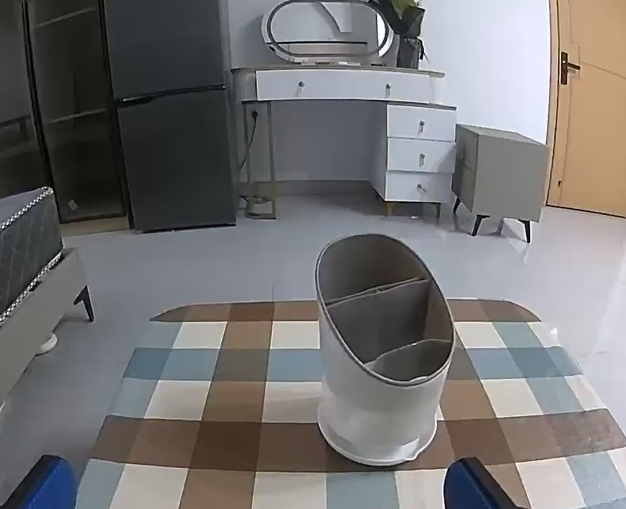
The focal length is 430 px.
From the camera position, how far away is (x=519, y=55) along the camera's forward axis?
7.114ft

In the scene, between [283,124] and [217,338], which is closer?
[217,338]

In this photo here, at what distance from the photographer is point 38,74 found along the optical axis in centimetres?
162.1

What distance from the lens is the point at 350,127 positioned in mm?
2341

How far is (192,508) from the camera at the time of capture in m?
0.300

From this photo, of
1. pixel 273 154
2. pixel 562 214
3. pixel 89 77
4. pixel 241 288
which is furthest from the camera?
pixel 562 214

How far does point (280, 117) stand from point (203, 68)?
703 mm

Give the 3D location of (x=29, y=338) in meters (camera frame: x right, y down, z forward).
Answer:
(-0.656, 0.170, 0.835)

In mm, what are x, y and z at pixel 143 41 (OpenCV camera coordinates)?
(-653, -923, 1548)

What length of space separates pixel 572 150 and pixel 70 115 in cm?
287.9

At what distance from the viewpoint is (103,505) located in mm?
291

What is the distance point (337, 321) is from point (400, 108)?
1720 millimetres

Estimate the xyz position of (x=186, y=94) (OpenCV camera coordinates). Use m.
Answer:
(-0.500, -0.689, 1.674)

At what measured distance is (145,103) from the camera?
166.5 centimetres

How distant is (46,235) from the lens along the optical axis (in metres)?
0.994

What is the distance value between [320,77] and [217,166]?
593 millimetres

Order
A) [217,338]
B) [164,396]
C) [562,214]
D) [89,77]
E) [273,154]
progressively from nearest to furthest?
[164,396] → [217,338] → [89,77] → [273,154] → [562,214]

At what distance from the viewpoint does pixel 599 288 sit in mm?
1511

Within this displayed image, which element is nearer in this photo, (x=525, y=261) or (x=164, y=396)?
(x=164, y=396)

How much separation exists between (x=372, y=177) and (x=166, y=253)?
46.16 inches

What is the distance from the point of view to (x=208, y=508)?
0.302 metres

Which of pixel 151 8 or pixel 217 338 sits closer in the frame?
pixel 217 338

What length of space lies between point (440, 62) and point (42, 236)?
6.958ft
